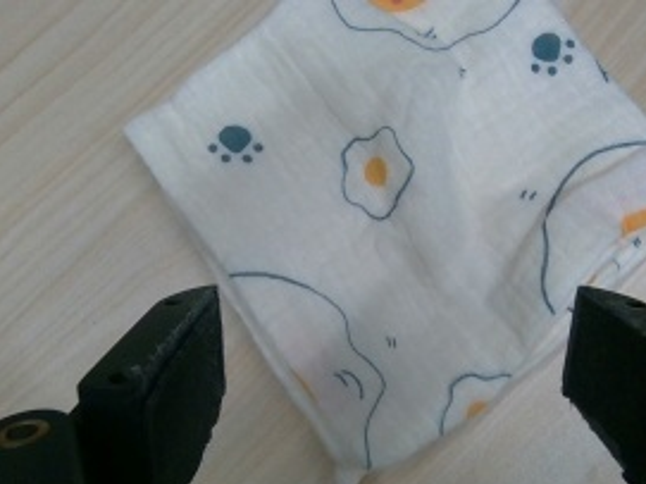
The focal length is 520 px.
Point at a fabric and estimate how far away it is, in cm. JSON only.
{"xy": [418, 172], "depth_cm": 18.8}
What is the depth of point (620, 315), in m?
0.085
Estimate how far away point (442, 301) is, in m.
0.185
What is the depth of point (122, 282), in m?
0.190
